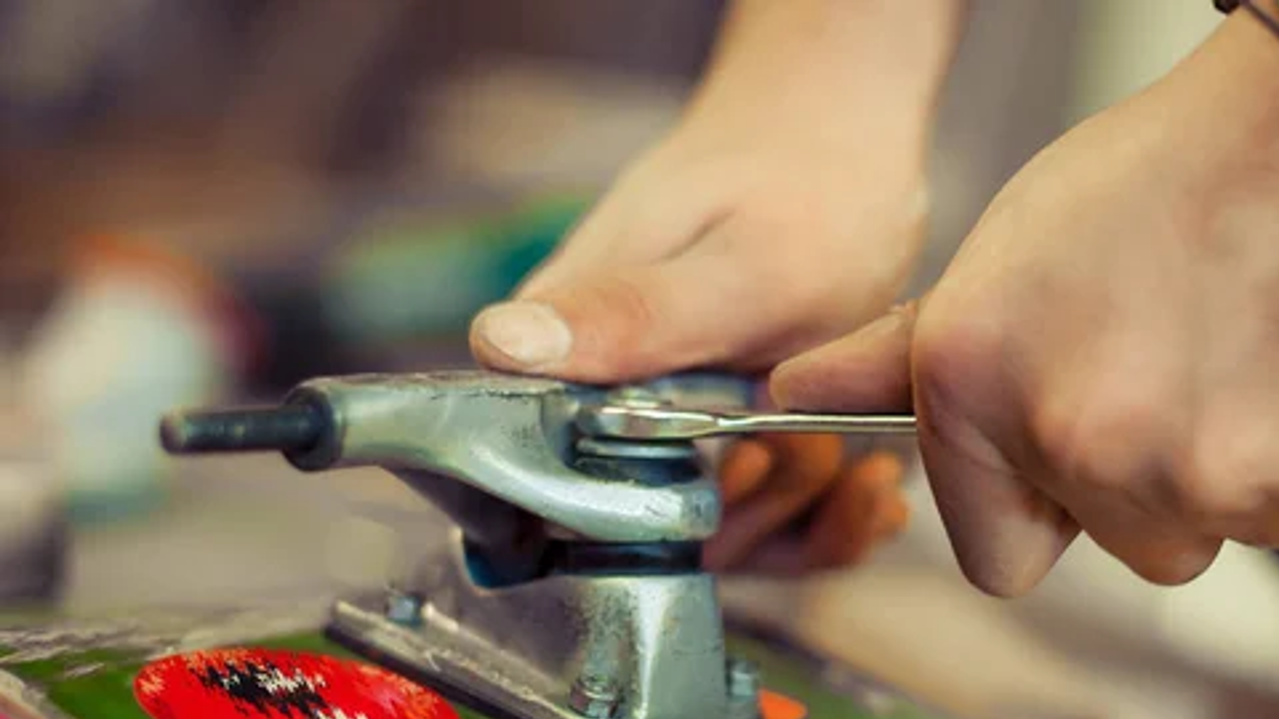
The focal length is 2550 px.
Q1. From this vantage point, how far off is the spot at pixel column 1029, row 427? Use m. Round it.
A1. 0.39

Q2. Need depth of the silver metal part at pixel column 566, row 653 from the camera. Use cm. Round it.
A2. 44

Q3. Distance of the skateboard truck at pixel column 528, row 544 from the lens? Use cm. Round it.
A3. 46

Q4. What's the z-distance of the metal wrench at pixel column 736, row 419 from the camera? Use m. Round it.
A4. 0.43

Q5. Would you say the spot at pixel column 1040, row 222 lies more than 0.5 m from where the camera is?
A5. no

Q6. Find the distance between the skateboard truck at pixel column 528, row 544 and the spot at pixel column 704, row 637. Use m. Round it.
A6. 0.04

